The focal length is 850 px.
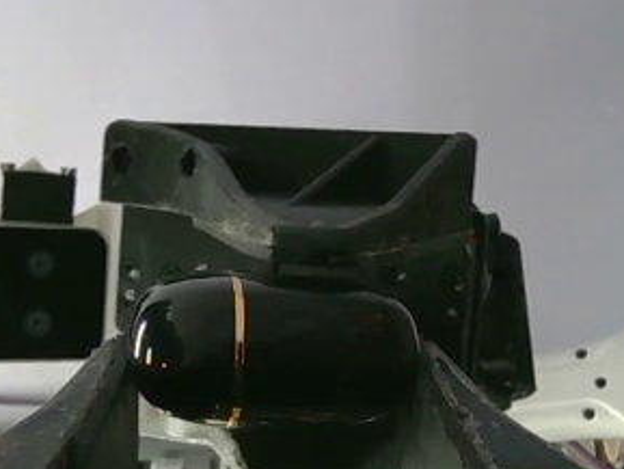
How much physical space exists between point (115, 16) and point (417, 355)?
0.660 metres

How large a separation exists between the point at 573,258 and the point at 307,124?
28.3cm

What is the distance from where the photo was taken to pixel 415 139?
0.197m

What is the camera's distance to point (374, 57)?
0.734 m

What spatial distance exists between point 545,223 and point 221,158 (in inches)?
25.43

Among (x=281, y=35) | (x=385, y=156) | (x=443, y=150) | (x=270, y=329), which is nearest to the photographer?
(x=270, y=329)

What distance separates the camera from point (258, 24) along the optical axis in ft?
2.390

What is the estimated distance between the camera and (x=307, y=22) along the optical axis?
28.55 inches

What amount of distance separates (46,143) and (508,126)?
16.67 inches

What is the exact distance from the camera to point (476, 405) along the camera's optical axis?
0.356ft

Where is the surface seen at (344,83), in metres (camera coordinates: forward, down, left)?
(0.746, -0.133, -0.028)

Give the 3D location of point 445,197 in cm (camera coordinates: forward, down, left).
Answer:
(17.4, -0.7, -2.7)

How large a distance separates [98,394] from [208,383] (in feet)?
0.065

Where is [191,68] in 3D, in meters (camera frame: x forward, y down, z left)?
(0.748, -0.147, 0.107)

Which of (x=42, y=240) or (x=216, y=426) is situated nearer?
(x=216, y=426)

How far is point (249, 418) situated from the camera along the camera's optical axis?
0.129 metres

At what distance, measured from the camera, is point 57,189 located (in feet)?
0.877

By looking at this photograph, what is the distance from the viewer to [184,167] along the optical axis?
0.676 ft

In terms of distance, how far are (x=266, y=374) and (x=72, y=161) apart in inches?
27.83

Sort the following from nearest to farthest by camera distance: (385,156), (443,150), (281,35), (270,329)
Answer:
(270,329) < (443,150) < (385,156) < (281,35)

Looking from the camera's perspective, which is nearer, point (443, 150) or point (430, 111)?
point (443, 150)

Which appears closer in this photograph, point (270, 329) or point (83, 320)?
point (270, 329)

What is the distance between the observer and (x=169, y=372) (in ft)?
0.411
